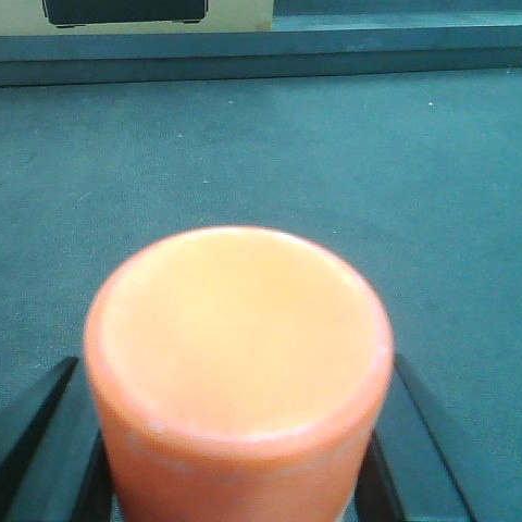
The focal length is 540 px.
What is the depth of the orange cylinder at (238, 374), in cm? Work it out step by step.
True size ≈ 4.4 cm
Endpoints: (89, 374), (389, 374)
Size in pixels = 389 - 89 = 300 px
Depth = focal length * true size / size in pixels = 540 * 4.4 / 300 = 7.9 cm
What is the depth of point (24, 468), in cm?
8.3
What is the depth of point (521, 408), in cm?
43.7
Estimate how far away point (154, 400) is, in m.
0.075
